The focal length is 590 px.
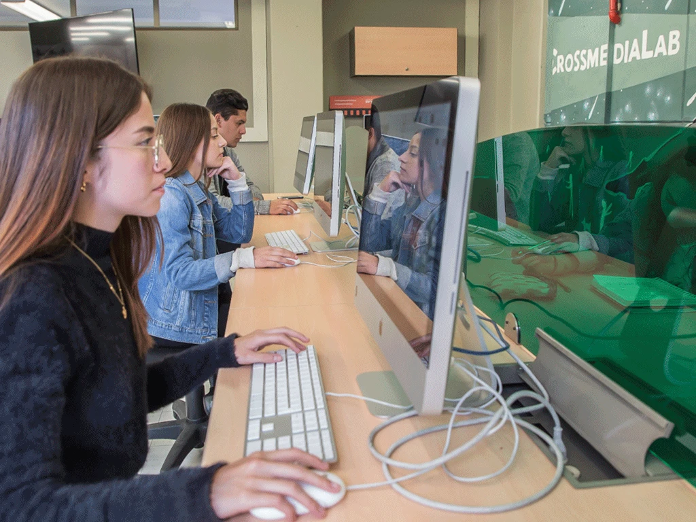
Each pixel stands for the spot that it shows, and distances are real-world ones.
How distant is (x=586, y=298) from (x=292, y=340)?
0.54 metres

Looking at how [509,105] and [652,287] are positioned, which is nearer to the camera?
[652,287]

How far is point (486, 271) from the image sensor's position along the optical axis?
1.38m

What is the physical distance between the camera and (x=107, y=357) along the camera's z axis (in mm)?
827

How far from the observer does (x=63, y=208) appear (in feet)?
2.60

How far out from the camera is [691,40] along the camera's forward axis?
276 cm

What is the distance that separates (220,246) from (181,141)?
87cm

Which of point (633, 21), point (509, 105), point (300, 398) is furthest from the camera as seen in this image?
point (509, 105)

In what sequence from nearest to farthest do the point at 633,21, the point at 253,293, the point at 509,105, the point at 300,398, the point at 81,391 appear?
the point at 81,391, the point at 300,398, the point at 253,293, the point at 633,21, the point at 509,105

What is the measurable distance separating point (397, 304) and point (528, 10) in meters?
4.02

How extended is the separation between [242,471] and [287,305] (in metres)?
0.87

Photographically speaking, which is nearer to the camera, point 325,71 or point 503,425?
point 503,425

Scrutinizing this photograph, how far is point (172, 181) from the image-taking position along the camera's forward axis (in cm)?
184

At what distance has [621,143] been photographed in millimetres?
872

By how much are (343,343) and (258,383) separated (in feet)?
0.89

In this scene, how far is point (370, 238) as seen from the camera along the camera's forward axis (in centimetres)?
116

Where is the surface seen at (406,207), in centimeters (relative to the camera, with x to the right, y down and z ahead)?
(9, -8, 90)

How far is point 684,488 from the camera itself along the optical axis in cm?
73

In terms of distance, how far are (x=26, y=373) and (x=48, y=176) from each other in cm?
26

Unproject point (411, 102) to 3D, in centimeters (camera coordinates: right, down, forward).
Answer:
(9, -24, 89)

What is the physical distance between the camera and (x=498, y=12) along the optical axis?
475 cm

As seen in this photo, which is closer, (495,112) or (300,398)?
(300,398)

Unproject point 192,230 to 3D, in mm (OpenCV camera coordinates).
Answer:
(-495, -98, 1886)
